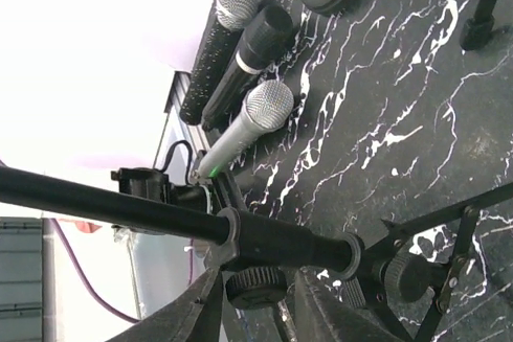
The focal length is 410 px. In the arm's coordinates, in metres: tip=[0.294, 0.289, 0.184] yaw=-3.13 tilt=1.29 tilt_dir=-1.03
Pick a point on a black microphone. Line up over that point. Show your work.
Black microphone: pixel (265, 38)
Where the gripper would land: (267, 275)
Error right in the image ≈ -0.213 m
Error up in the image ≈ 0.238 m
Image right, in the arm's axes = (cos(yaw), sin(yaw)) = (cos(-3.13), sin(-3.13)) = (-1.000, -0.012)
Image up, in the arm's axes = (-sin(yaw), cos(yaw)) = (0.012, -1.000)
Move = error right × image right + error up × image up = -0.213 × (-1.000, -0.012) + 0.238 × (0.012, -1.000) = (0.216, -0.235) m
New position = tip + move = (0.294, 0.289) + (0.216, -0.235) = (0.510, 0.054) m
Distance to move = √(0.216² + (-0.235)²) = 0.319 m
Already lined up (within 0.02 m)? 0.319 ≥ 0.02, so no
